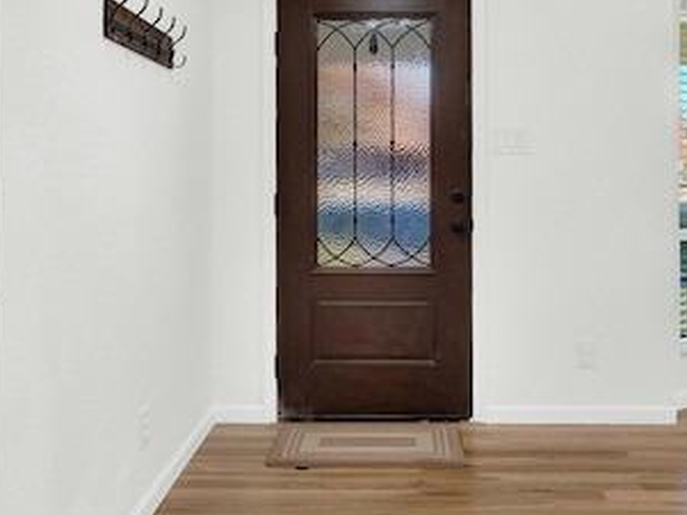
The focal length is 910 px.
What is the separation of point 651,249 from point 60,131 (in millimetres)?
2934

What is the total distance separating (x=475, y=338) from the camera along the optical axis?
4.29 metres

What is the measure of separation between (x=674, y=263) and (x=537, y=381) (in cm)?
84

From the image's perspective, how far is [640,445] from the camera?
3935 mm

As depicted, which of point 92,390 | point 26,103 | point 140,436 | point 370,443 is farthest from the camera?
point 370,443

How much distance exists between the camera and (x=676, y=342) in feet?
14.2

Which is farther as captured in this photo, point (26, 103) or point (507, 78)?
point (507, 78)

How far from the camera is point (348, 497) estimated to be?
3326mm

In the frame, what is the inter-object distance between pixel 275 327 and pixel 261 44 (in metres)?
1.33

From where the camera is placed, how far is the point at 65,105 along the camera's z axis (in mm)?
2245

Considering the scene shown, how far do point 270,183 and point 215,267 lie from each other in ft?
1.55

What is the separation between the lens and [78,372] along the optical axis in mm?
2388

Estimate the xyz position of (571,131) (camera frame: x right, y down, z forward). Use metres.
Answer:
(1.05, -0.59, 4.17)

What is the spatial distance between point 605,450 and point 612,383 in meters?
0.48

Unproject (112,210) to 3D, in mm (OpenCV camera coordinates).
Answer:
(-677, -139, 2659)

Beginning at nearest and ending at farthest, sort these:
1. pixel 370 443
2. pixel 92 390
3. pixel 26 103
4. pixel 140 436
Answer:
pixel 26 103 < pixel 92 390 < pixel 140 436 < pixel 370 443

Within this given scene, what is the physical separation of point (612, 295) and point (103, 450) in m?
2.55

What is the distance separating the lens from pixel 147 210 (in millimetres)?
3053

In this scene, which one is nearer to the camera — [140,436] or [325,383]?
[140,436]

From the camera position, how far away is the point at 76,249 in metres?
2.35

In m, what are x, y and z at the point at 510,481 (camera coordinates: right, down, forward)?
(0.62, 0.84, 3.48)

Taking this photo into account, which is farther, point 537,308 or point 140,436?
point 537,308

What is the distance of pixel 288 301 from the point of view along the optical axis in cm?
432
